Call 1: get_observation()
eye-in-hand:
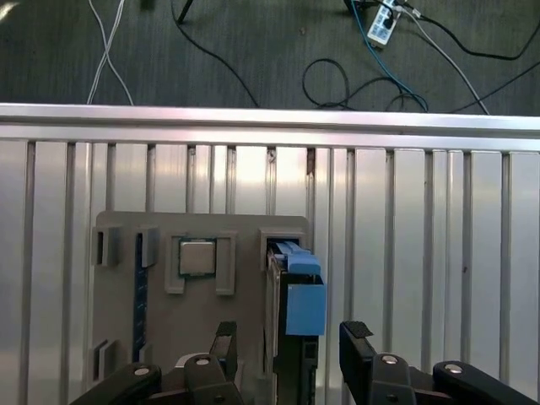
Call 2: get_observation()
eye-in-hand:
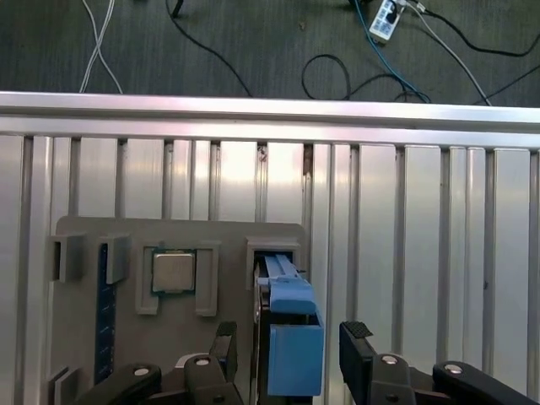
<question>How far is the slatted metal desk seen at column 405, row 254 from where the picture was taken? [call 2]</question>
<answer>289 mm</answer>
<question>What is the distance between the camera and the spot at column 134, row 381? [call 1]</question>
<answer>99 mm</answer>
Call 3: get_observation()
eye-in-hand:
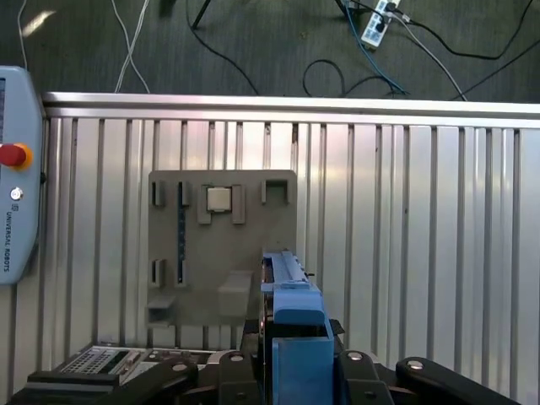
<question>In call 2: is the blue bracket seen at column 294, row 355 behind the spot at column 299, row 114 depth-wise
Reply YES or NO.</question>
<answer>NO</answer>
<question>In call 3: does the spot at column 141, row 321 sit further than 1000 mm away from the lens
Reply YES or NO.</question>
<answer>NO</answer>
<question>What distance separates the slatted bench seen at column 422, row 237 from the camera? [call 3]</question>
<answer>477 mm</answer>
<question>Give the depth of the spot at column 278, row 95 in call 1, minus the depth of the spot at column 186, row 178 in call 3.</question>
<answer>718 mm</answer>
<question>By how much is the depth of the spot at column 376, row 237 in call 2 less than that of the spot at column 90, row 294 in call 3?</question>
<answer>188 mm</answer>
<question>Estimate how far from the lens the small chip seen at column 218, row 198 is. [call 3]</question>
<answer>461 mm</answer>
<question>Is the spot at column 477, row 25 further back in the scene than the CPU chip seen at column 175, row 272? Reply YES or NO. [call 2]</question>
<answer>YES</answer>
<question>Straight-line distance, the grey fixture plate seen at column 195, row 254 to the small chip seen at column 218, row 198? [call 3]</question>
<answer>85 mm</answer>
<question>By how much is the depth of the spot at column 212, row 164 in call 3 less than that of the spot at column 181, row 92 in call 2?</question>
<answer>654 mm</answer>
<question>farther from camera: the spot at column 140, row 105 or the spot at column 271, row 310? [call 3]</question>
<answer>the spot at column 140, row 105</answer>
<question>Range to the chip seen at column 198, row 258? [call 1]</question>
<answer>314 mm</answer>
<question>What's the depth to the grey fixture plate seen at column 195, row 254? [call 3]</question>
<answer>469 mm</answer>
